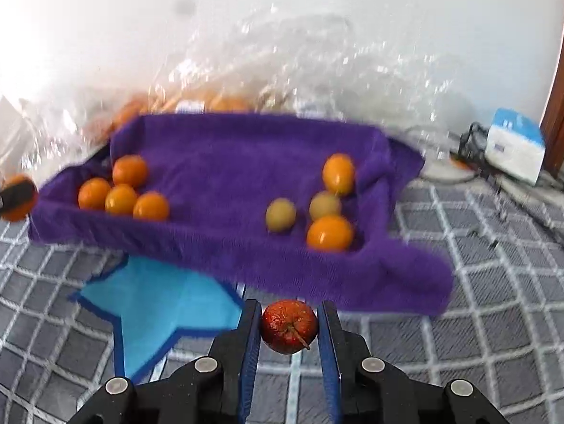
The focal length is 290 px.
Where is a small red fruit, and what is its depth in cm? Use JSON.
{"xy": [288, 325], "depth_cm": 10.5}
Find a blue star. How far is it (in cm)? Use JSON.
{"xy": [169, 306], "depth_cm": 19.3}
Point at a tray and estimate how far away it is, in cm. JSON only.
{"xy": [236, 148], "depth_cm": 33.4}
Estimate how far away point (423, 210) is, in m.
0.257
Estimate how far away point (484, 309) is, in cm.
17.7
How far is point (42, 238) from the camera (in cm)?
22.7
